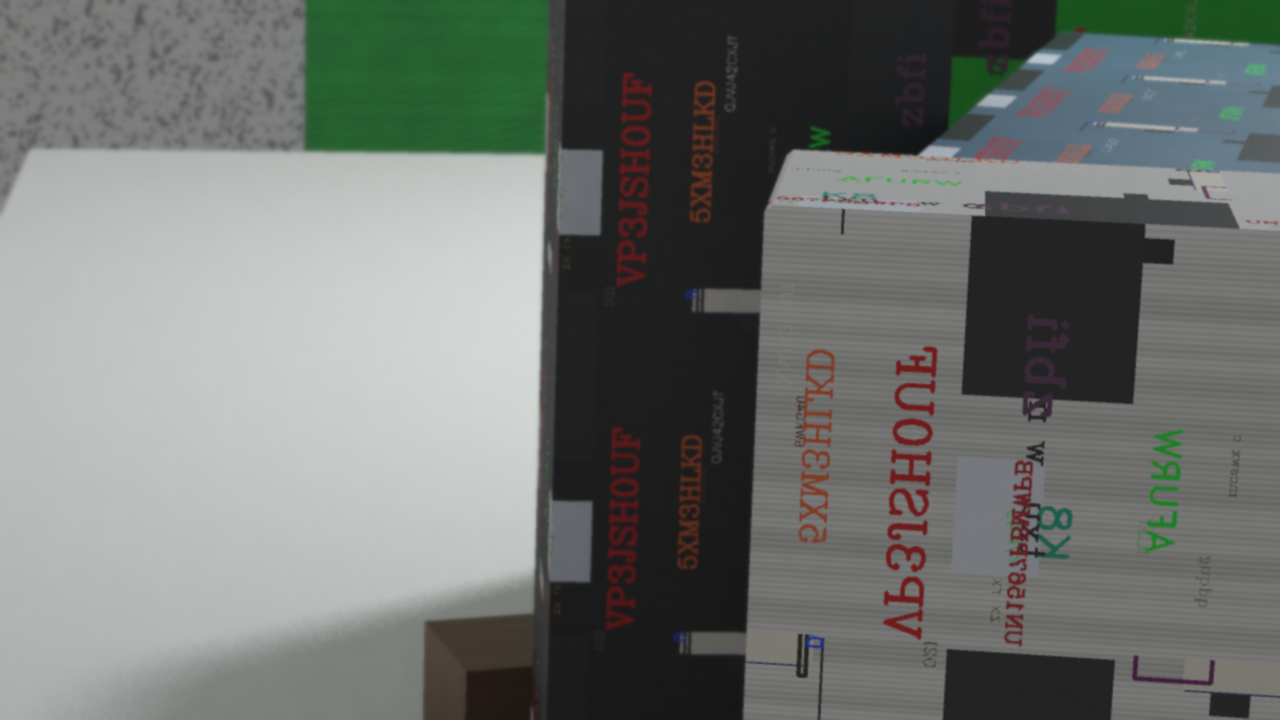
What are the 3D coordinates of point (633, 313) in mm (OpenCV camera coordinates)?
(-1, -8, 540)

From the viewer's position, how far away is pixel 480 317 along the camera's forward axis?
106.6 cm

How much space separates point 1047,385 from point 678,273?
0.686 feet

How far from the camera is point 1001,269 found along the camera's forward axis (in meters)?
0.332

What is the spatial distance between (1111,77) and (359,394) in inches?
15.86

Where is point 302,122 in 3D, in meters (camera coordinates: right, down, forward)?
(-0.448, -0.315, 4.047)

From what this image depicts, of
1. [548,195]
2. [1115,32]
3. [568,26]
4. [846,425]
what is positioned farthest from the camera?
[1115,32]

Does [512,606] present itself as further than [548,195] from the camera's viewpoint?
Yes

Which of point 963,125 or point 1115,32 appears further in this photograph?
point 1115,32

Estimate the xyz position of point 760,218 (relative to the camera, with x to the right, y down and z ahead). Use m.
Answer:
(0.021, -0.025, 0.537)

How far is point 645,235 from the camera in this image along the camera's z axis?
0.537 metres

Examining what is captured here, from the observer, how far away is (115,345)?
100.6 centimetres

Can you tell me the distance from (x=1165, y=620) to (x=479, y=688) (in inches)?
12.15

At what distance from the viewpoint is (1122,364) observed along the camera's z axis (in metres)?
0.332

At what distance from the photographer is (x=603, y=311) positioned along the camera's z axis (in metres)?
0.539

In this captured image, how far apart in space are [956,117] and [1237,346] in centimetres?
42.3

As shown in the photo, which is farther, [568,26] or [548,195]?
[548,195]

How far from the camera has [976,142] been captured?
0.510 meters

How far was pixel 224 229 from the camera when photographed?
1.210m

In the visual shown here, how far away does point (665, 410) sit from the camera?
1.785ft

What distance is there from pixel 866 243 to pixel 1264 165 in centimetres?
18.2

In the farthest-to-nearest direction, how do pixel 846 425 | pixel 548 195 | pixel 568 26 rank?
pixel 548 195
pixel 568 26
pixel 846 425

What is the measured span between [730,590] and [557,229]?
7.3 centimetres
